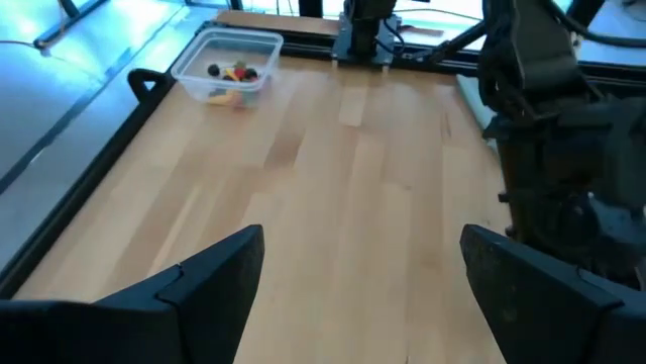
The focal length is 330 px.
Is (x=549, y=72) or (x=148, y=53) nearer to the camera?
(x=549, y=72)

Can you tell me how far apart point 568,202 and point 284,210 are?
1.113ft

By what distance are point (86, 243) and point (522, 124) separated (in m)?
0.54

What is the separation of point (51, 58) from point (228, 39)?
2.35 m

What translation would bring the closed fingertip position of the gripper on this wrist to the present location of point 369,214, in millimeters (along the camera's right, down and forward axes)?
(54, 24, 369)

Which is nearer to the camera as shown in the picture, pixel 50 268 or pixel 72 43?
pixel 50 268

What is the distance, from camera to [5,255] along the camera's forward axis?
1347mm

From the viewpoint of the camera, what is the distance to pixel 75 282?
1.345 feet

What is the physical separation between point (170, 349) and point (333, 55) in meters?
0.70

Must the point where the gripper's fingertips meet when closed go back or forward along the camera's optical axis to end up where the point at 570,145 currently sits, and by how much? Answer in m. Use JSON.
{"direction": "forward", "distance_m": 0.153}

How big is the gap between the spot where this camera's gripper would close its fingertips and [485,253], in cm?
3.9

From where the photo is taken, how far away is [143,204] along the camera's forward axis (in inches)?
18.98

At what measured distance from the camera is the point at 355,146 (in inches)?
22.02

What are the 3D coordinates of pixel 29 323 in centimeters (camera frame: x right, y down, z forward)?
(-3.2, 1.5, 3.5)

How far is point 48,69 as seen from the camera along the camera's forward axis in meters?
2.14

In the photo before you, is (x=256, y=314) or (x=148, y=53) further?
(x=148, y=53)

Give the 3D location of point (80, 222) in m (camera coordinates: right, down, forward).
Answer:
(-0.350, 0.053, 0.461)

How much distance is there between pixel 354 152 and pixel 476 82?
0.31 metres

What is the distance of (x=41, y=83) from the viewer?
6.728ft

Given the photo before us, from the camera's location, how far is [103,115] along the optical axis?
1.89m

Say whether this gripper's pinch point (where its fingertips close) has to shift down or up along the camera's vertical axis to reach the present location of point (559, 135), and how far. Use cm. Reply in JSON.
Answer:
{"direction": "up", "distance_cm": 6.1}

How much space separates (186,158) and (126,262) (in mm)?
186

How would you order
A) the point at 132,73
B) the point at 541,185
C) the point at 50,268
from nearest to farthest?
the point at 541,185 → the point at 50,268 → the point at 132,73

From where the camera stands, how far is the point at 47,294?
40.1 centimetres

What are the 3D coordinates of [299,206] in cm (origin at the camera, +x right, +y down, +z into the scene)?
(-4.0, 3.1, 48.5)

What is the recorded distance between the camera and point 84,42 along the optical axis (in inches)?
92.01

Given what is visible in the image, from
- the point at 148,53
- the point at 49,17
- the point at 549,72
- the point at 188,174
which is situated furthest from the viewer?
the point at 49,17
